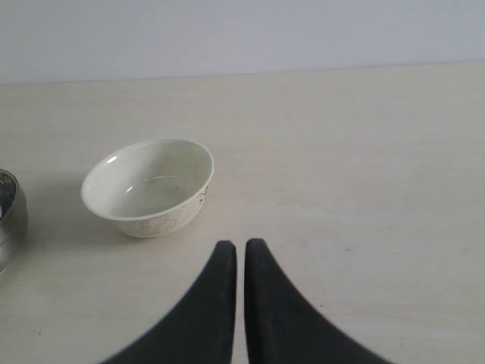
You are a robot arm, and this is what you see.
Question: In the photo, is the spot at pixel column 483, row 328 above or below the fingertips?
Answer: Below

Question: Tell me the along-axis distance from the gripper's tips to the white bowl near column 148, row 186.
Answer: 28.1 cm

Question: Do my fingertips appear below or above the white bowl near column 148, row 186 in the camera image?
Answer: Below

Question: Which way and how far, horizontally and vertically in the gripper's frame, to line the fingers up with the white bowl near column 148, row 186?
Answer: 9.9 cm left / 9.2 cm down

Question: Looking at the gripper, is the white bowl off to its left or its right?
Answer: Left

